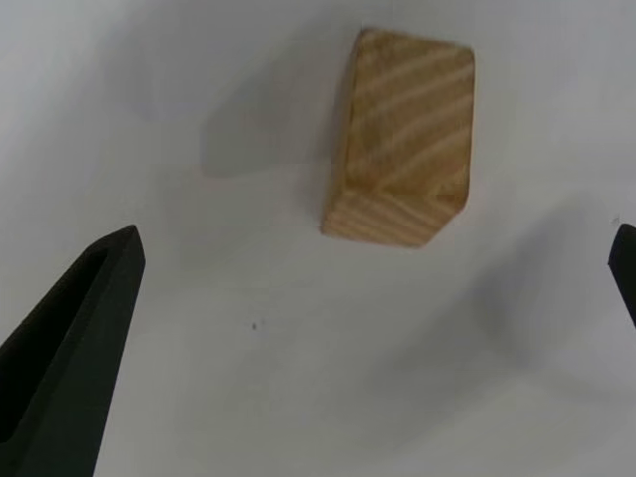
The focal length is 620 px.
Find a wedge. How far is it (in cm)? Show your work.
Position in the image: (403, 139)
Edges: (337, 130), (472, 149)
Span in pixels = sqrt((472 - 337)^2 + (149 - 130)^2) = 136 px
Real span: about 2.7 cm
Distance = focal length * real span / span in pixels = 620 * 2.7 / 136 = 12.3 cm
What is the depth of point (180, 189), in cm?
14.6
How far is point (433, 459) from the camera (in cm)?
19.5
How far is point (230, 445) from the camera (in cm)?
18.9
